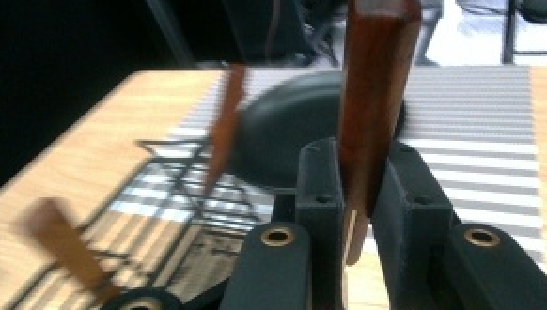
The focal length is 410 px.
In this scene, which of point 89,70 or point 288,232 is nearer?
point 288,232

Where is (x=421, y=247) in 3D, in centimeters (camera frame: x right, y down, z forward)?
(2.8, 1.8, 7.6)

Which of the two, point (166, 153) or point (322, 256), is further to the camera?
point (166, 153)

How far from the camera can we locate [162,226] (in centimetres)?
45.1

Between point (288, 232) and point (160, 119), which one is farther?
point (160, 119)

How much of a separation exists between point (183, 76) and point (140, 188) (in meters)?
0.274

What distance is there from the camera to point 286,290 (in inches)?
2.34

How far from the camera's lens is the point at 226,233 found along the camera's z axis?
1.346 feet

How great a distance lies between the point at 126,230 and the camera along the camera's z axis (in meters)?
0.464

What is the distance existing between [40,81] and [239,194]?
3.593 feet

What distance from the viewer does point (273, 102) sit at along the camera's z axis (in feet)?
1.752

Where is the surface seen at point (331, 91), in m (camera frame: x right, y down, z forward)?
(0.075, -0.082, 0.519)

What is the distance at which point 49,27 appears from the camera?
4.302ft

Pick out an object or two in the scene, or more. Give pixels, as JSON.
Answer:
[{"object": "brown fork handle", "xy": [375, 72]}]

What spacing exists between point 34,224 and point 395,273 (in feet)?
0.455

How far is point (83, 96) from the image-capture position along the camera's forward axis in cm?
143.0

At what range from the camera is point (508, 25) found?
3.508 ft

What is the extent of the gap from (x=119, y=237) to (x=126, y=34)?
4.312 ft
